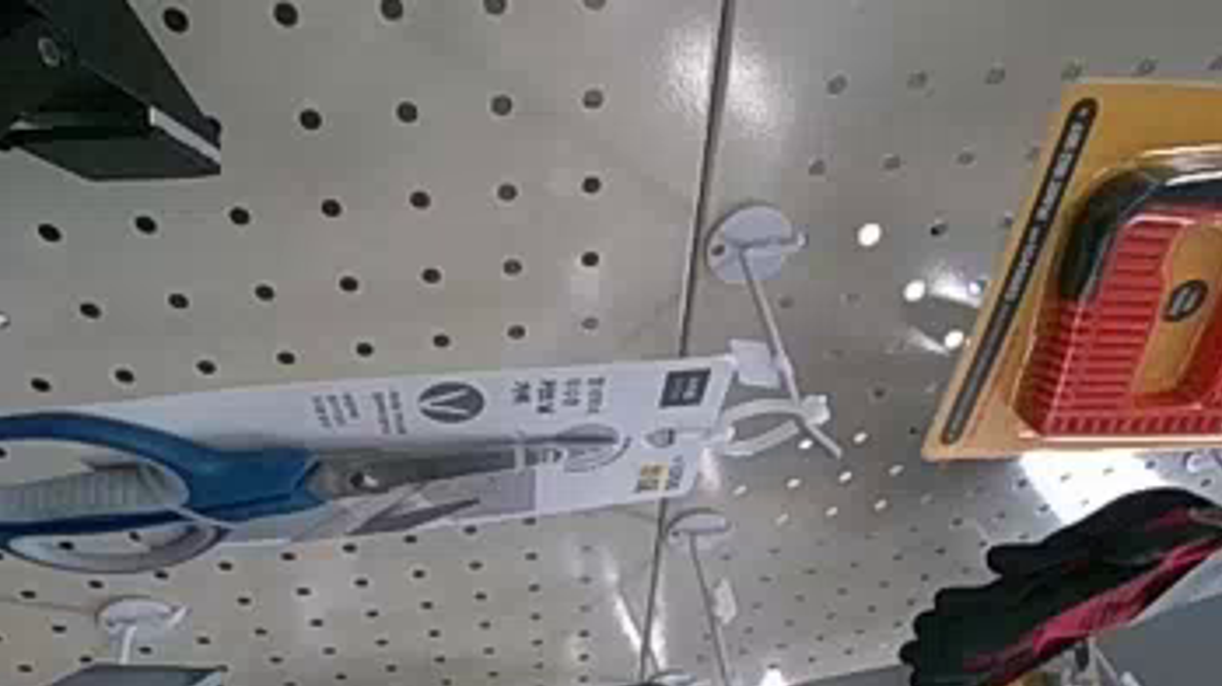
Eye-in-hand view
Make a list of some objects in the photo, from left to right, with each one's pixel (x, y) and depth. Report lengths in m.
white pegboard hook: [131, 621], 0.366 m
white pegboard hook: [751, 246], 0.284 m

